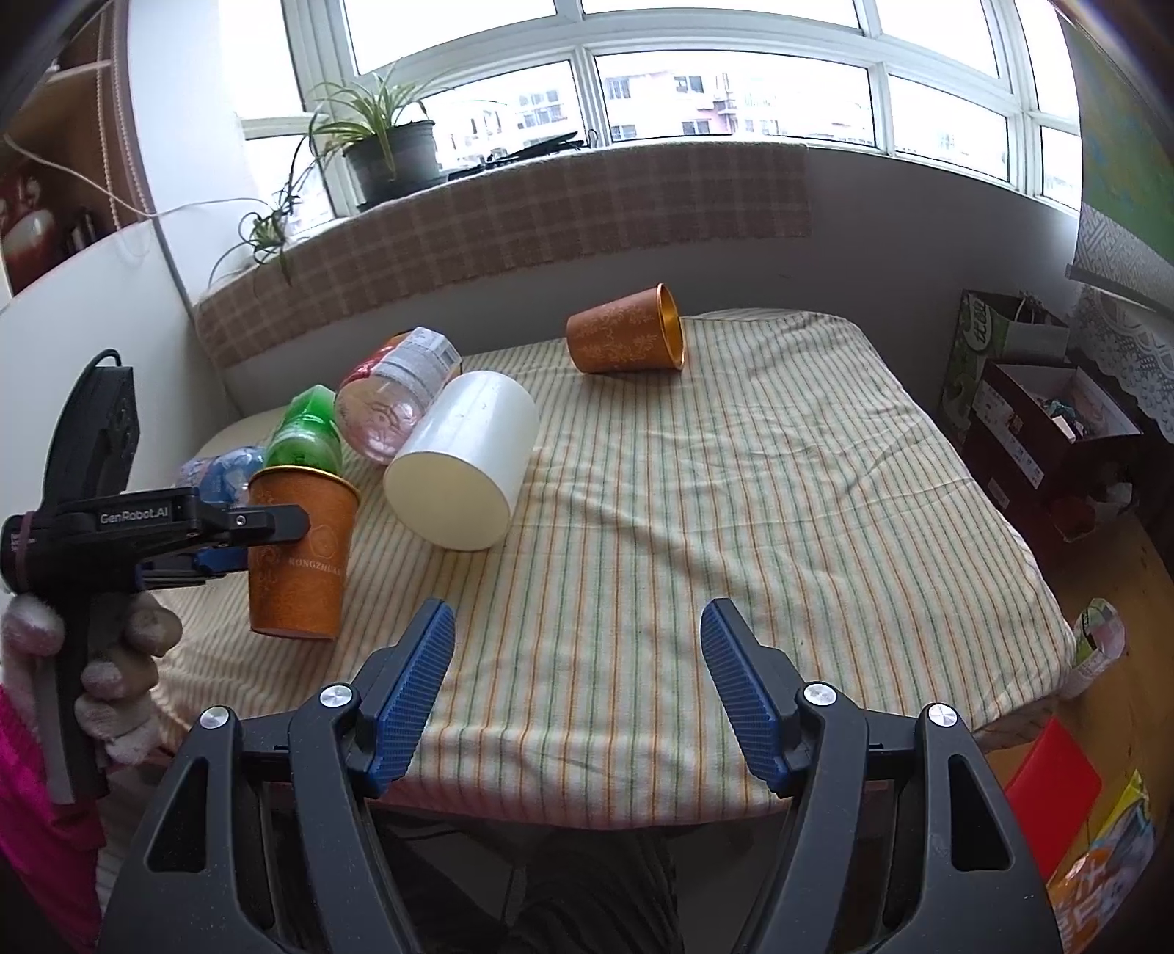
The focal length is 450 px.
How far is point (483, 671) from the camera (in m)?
0.20
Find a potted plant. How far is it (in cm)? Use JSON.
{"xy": [389, 153], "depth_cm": 46.8}
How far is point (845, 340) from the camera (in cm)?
35.2
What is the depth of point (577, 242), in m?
0.48
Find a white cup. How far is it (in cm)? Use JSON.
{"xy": [454, 478], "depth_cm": 22.0}
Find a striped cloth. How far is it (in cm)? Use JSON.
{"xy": [780, 478], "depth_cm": 24.8}
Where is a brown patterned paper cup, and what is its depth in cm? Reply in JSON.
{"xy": [295, 581], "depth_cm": 19.7}
